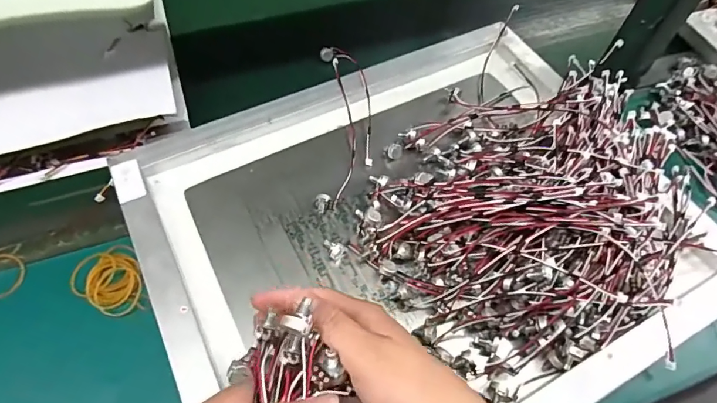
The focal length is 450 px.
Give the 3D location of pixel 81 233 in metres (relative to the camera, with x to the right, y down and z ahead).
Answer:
(-0.273, 0.031, 0.439)

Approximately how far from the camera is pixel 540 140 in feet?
1.620

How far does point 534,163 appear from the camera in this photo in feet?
1.539

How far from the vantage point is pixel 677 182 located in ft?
1.522

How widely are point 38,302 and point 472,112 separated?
1.680 ft

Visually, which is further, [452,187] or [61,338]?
[61,338]

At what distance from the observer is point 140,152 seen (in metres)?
0.472

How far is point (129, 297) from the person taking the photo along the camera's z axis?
1.325 feet

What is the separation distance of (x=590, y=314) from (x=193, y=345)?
1.094ft

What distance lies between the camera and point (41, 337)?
469 millimetres

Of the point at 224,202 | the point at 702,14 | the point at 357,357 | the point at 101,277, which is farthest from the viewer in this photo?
the point at 702,14

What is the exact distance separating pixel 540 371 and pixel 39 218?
49.7 cm

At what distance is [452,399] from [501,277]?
0.186m

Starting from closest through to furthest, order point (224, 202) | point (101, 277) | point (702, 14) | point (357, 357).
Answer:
point (357, 357)
point (101, 277)
point (224, 202)
point (702, 14)

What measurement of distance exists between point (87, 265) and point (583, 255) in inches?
18.18

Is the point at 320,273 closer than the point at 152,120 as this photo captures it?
Yes

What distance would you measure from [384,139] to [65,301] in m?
0.398

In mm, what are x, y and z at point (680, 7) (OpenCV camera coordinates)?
(331, -200, 457)

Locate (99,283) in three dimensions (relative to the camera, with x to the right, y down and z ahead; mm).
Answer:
(-237, 75, 407)

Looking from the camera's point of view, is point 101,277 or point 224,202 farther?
point 224,202

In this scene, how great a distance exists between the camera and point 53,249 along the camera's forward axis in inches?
16.98

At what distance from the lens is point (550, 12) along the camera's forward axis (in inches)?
26.16

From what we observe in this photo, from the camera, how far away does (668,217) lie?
0.452m
